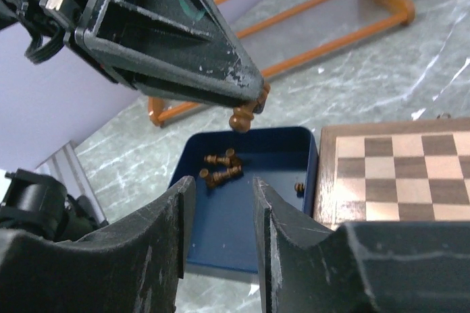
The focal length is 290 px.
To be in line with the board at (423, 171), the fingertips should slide 209 millimeters to the right.
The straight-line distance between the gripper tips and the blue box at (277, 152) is 288 millimeters.
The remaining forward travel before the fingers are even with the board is 104 millimeters.
